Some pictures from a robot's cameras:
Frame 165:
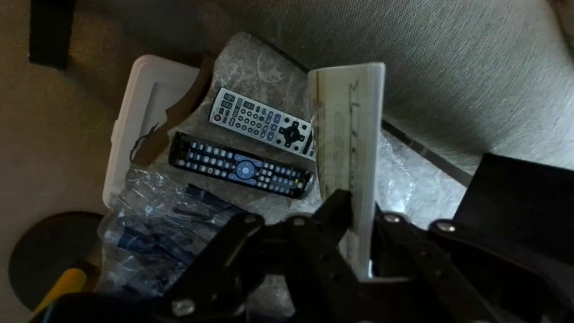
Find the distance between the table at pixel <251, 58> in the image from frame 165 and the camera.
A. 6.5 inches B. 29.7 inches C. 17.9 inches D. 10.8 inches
C.
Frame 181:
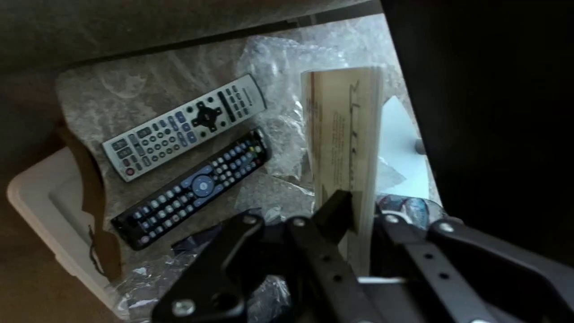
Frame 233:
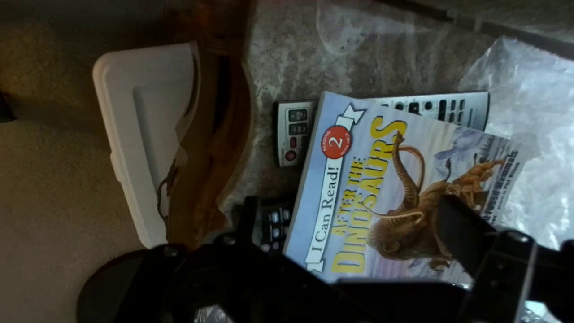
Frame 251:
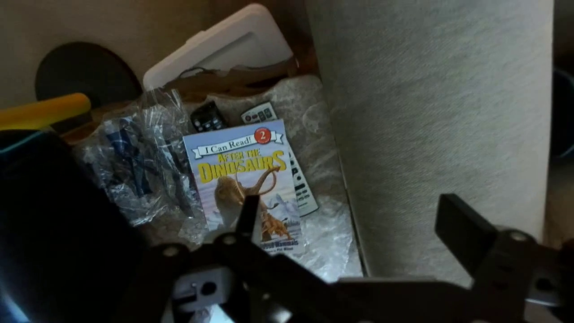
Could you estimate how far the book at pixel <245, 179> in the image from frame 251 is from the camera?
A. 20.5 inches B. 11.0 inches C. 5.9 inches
A.
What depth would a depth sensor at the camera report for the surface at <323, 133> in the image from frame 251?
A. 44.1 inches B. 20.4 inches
B.
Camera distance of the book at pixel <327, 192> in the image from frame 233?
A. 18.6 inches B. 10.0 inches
B.
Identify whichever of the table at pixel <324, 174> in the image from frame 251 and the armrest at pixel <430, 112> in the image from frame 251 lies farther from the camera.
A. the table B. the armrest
A.
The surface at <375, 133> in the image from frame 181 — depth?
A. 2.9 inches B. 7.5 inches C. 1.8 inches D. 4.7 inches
D.
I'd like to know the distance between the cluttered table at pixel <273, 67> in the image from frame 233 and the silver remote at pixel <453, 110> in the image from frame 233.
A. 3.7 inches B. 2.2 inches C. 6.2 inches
C.
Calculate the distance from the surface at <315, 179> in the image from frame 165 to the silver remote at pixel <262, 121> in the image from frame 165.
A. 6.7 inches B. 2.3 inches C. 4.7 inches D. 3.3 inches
C.
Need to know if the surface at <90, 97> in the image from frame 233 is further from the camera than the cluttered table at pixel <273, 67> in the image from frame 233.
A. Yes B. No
A.
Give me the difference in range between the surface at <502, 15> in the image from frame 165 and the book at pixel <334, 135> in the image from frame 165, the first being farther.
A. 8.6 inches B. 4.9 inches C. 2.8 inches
A.
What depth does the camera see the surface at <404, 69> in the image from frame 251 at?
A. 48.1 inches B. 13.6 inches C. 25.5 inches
B.
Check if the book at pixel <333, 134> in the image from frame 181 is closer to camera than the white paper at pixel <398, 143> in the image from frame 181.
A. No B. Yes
B.
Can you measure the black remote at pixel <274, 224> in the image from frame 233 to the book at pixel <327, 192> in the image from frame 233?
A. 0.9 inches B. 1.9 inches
B.
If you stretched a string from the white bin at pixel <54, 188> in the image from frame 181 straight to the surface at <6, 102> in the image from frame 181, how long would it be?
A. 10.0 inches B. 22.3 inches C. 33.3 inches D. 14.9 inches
A.
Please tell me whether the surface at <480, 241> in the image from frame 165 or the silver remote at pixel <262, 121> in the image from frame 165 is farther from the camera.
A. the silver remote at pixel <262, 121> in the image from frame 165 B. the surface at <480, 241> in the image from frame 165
A.
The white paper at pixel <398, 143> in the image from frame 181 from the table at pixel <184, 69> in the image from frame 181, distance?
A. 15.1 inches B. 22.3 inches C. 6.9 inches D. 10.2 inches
A.
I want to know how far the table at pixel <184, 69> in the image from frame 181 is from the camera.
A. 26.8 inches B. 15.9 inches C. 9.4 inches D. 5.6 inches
B.
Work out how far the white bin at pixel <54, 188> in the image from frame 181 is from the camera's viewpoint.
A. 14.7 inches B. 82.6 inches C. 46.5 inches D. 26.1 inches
D.
